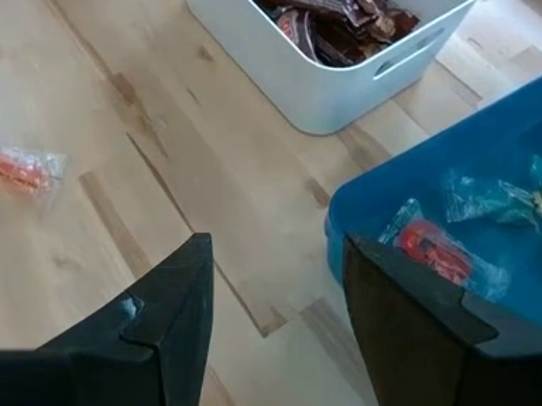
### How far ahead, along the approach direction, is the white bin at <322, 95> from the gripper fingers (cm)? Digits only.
17.8

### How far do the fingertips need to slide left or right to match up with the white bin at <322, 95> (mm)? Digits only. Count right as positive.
34

